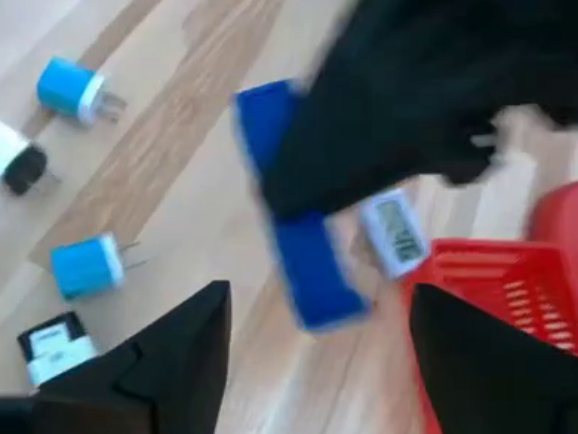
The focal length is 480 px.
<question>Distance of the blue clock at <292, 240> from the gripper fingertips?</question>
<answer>0.016 metres</answer>
